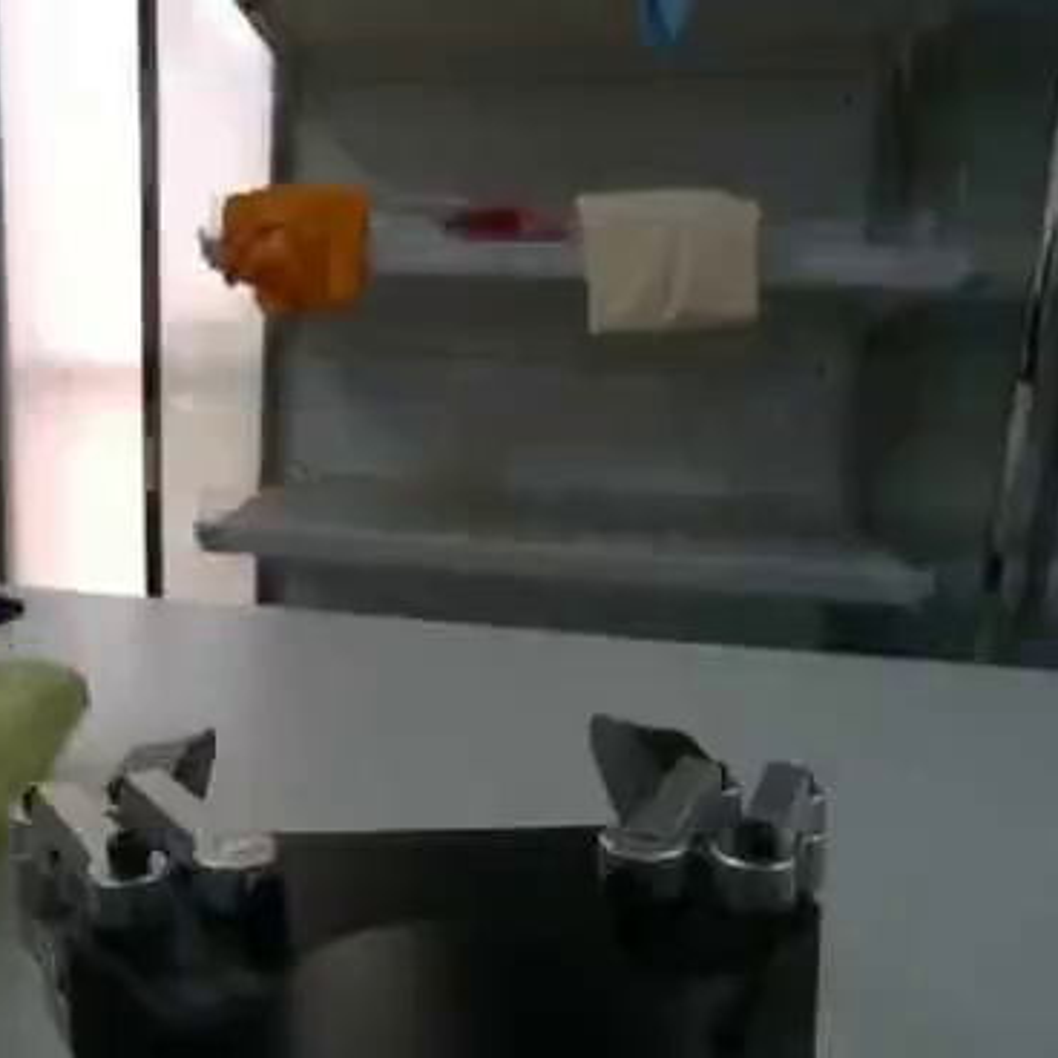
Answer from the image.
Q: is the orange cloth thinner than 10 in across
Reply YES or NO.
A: YES
